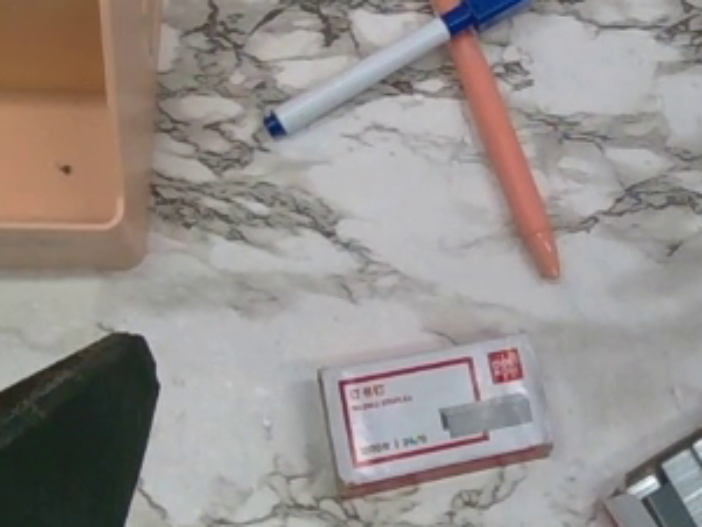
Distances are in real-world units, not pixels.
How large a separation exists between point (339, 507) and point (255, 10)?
0.176 m

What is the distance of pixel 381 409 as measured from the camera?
1.030 feet

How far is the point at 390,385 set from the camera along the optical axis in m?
0.316

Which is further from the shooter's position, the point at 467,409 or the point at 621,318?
the point at 621,318

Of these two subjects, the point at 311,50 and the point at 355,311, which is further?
the point at 311,50

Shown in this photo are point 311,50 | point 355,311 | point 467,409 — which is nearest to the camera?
point 467,409

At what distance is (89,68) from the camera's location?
33.3 centimetres

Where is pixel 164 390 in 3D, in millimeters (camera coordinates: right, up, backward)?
(-57, -40, -330)

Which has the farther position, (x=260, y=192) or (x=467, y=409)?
(x=260, y=192)

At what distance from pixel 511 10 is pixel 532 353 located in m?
0.130

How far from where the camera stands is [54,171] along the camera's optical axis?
13.61 inches

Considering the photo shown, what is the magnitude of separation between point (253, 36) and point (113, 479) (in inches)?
9.86

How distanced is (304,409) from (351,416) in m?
0.022

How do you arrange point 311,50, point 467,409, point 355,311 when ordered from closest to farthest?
point 467,409 → point 355,311 → point 311,50

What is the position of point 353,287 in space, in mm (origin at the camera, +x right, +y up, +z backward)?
(2, -8, -341)

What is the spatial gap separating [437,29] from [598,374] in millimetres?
132

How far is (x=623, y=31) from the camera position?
0.371 m

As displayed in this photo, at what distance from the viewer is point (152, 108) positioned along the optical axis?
34.7cm

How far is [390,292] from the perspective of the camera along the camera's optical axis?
1.118 feet

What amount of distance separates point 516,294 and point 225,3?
14.7 cm

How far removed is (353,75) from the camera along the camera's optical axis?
35.0cm

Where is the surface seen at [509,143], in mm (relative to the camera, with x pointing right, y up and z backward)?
(56, 42, -346)

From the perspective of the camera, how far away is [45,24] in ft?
1.012
